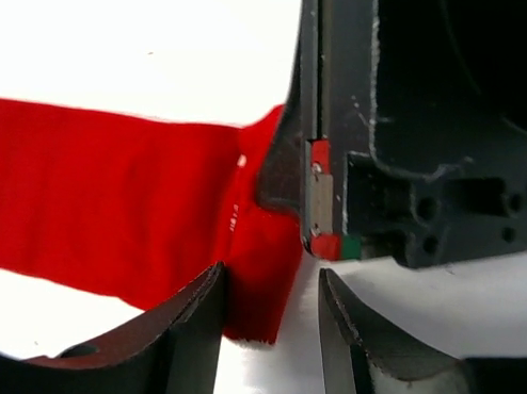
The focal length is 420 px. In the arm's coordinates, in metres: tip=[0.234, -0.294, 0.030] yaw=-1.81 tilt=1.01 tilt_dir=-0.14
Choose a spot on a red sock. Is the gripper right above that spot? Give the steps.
Red sock: pixel (101, 202)
Where the gripper would land: (273, 275)
Error right in the image ≈ -0.078 m
Error up in the image ≈ 0.030 m
Image right, in the arm's axes = (cos(yaw), sin(yaw)) = (cos(-1.81), sin(-1.81)) = (-0.237, -0.972)
Image up, in the arm's axes = (-sin(yaw), cos(yaw)) = (0.972, -0.237)
Move = error right * image right + error up * image up = -0.078 * (-0.237, -0.972) + 0.030 * (0.972, -0.237) = (0.048, 0.069) m
Goal = tip + move = (0.234, -0.294) + (0.048, 0.069) = (0.282, -0.225) m
Distance to move = sqrt(0.048^2 + 0.069^2) = 0.084 m
Lined up (within 0.02 m)? 0.084 >= 0.02, so no
